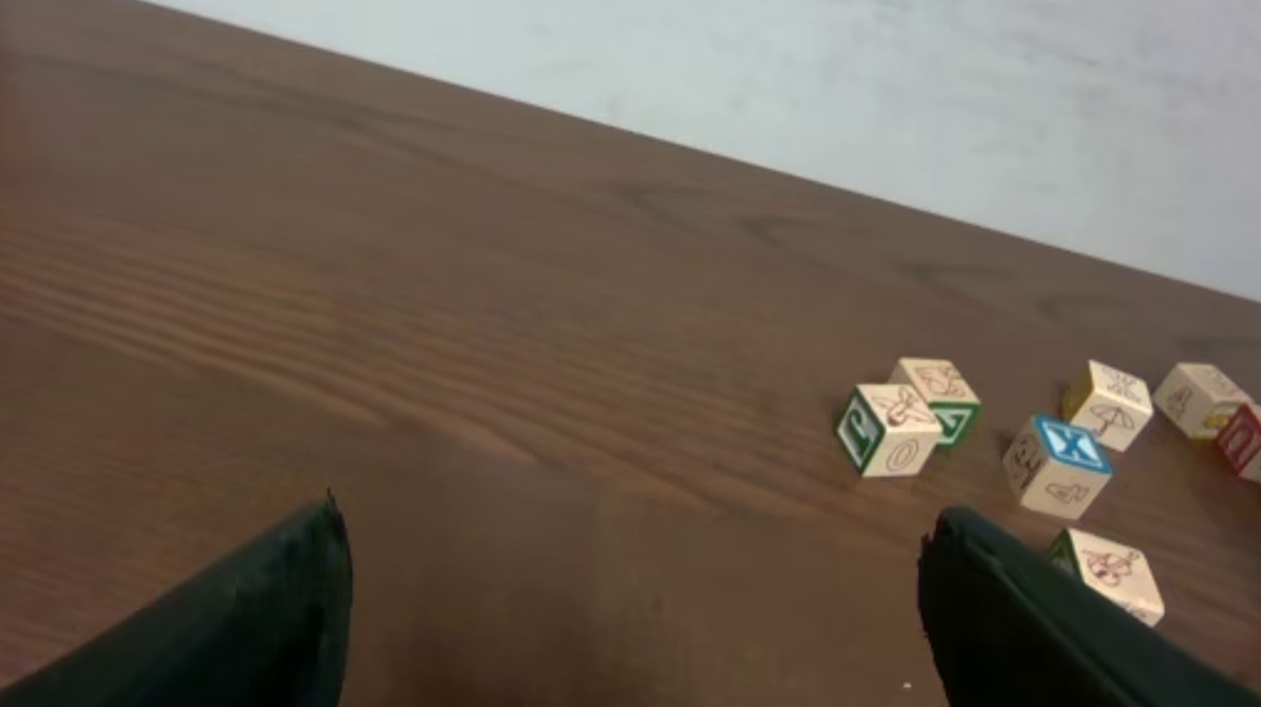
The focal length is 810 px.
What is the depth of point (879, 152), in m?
0.590
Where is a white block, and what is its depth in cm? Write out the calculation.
Pixel: (1197, 398)
Endpoints: (1175, 421), (1222, 374)
Apparent size = √((1222 - 1175)² + (421 - 374)²) = 66 px
Actual size ≈ 3.5 cm
Distance from the camera = focal length · actual size / apparent size = 810 · 3.5 / 66 = 43.0 cm
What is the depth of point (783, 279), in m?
0.483
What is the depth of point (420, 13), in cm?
57.7
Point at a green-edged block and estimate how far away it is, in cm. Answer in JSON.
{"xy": [956, 417], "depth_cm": 36.9}
